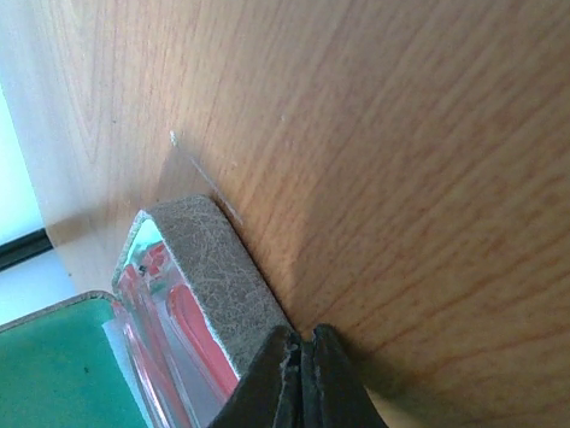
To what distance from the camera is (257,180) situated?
92mm

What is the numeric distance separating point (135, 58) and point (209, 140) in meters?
0.036

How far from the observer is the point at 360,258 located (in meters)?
0.075

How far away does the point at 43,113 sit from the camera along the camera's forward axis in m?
0.282

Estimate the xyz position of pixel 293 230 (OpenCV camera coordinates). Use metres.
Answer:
(0.002, 0.003, 0.089)

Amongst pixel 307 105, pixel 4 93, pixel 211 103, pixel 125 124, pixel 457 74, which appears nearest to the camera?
pixel 457 74

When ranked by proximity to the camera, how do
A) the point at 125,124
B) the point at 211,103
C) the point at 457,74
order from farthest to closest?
1. the point at 125,124
2. the point at 211,103
3. the point at 457,74

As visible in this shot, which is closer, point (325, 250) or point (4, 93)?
point (325, 250)

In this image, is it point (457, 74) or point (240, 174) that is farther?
point (240, 174)

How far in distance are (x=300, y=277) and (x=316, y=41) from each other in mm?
48

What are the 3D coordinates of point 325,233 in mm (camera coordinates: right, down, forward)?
(7, 3, 80)

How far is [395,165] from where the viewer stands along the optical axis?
60 mm

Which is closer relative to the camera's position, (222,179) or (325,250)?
(325,250)

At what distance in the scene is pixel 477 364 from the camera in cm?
6.3

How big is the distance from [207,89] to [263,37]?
2.6 centimetres

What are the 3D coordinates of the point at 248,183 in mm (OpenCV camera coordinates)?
(-7, -6, 96)

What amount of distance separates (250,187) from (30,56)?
0.207 m

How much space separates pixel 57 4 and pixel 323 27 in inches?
5.44

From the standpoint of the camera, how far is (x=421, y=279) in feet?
0.214

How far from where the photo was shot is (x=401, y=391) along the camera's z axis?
8.1 centimetres

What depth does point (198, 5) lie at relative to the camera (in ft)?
0.271

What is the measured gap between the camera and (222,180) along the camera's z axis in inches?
4.16
